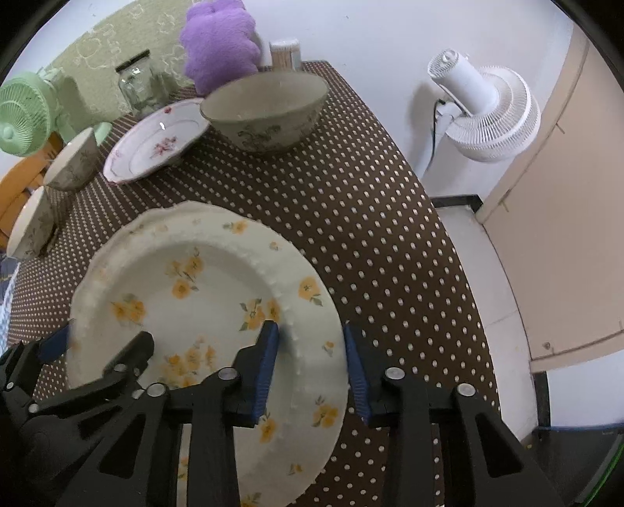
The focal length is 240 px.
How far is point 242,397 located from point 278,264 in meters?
0.075

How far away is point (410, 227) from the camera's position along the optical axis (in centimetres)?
19.2

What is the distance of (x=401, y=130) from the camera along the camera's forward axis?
0.620m

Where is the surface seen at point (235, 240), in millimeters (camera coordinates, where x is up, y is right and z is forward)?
(16, -45, 138)

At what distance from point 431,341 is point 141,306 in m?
0.211

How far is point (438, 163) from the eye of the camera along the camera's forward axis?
803 mm

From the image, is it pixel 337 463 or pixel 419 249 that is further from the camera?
pixel 419 249

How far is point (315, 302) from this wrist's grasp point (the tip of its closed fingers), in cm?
2.2

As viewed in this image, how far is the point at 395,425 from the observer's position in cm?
6.3

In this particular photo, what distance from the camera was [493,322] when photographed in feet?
2.746

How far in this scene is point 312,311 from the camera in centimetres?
11.6

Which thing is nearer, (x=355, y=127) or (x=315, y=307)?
(x=315, y=307)

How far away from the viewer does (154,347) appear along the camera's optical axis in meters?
0.132

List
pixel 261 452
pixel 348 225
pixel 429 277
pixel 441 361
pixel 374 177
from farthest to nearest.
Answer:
pixel 374 177
pixel 348 225
pixel 429 277
pixel 441 361
pixel 261 452

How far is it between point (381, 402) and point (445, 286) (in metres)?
0.135

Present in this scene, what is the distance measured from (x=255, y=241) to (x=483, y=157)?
548mm

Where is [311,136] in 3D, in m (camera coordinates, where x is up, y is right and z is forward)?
(0.148, 0.001, 0.247)

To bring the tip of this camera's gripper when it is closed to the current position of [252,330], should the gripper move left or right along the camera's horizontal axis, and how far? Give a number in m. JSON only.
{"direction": "left", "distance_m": 0.035}

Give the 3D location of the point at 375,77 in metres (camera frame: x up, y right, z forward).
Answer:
(0.473, 0.163, 0.451)

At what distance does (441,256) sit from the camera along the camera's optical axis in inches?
7.10

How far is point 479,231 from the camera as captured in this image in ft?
3.359

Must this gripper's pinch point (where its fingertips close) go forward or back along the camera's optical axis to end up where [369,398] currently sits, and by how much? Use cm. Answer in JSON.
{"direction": "back", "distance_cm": 6.0}

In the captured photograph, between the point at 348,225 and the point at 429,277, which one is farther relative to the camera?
the point at 348,225

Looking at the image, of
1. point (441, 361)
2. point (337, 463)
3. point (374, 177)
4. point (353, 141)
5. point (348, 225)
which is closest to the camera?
point (337, 463)

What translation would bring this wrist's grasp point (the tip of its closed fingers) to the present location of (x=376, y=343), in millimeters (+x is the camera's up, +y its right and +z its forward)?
(-16, 44, 26)

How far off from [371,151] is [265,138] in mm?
119

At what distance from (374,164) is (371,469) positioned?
26.8 cm
